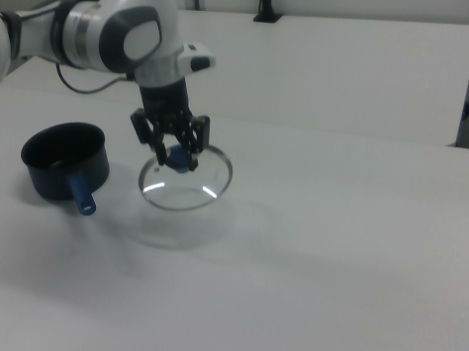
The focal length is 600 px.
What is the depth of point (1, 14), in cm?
78.4
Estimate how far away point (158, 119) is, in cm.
98.6
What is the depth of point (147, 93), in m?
0.93
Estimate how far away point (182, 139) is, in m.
0.98
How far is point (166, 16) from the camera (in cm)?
86.5
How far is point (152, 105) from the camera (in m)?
0.94
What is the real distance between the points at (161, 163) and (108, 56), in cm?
29.6
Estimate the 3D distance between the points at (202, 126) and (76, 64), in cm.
22.3
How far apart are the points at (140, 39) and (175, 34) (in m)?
0.10
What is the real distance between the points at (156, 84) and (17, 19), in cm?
22.5
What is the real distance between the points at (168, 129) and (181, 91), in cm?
7.8
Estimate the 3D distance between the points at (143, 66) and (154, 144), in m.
0.17
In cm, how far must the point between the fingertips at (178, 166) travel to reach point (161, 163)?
3.0
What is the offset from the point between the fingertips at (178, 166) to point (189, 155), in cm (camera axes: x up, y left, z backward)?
2.0, -1.8, 4.2
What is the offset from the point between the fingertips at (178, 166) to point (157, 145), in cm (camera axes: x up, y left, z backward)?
3.6, 3.5, 1.6
